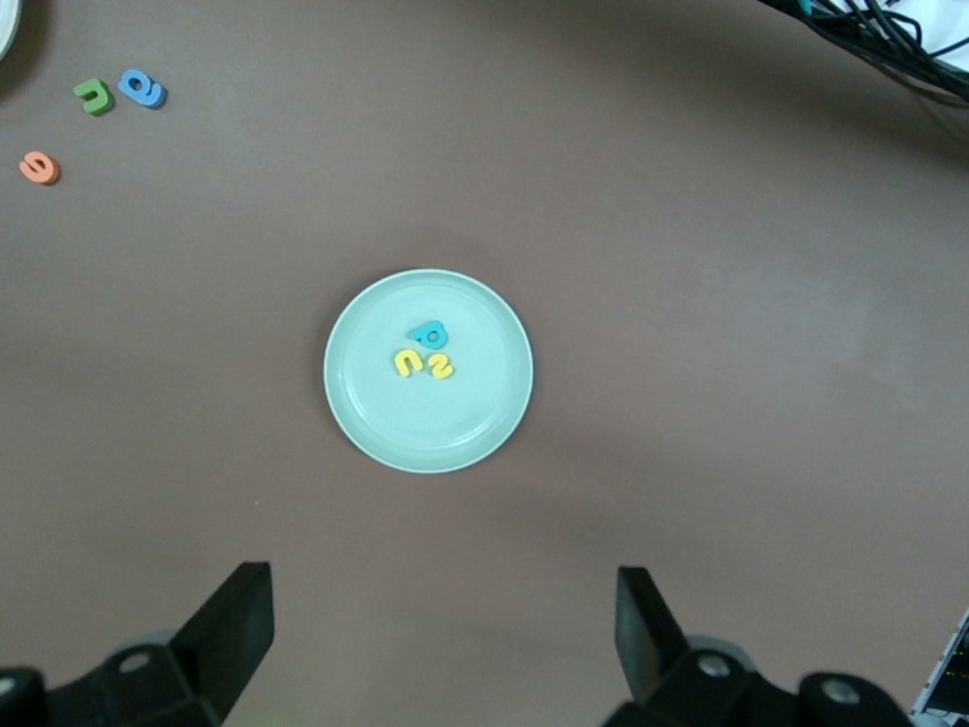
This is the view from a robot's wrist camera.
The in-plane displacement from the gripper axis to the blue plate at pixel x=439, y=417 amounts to 3 cm left and 4 cm down.
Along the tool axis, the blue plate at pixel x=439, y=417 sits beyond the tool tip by 42 cm.
